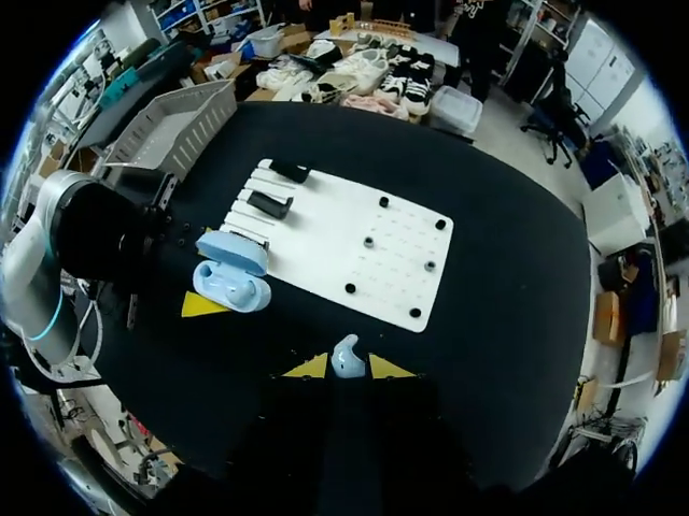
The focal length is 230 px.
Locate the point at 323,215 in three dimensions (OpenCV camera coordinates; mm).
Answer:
(-33, -69, 282)

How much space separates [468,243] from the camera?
28.6 centimetres

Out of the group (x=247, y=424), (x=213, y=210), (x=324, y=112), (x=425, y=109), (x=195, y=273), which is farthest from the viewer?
(x=425, y=109)

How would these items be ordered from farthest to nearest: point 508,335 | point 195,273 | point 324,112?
point 324,112 → point 508,335 → point 195,273

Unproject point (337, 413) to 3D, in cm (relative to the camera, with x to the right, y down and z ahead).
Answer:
(-1.4, 17.4, 23.6)

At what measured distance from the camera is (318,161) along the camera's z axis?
31.3cm

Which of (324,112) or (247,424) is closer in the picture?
(247,424)

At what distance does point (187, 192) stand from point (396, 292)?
0.375 meters

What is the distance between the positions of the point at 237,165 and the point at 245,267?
29.0 centimetres

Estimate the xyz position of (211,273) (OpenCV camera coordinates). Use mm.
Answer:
(-86, 2, 124)

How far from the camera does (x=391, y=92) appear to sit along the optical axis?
2.054ft

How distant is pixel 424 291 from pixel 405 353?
3.06 inches

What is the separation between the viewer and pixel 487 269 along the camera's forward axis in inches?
10.92

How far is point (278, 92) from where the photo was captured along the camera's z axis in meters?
0.657

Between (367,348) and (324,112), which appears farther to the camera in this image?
(324,112)

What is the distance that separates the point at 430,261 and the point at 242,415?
1.026 feet

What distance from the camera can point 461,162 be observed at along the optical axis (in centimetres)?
32.0

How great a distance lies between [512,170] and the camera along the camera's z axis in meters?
0.324

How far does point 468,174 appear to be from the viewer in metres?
0.314

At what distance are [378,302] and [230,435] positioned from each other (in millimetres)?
280

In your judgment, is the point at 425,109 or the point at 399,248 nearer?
the point at 399,248

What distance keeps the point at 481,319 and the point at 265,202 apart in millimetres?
318

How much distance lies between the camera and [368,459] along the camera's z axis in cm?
22.0
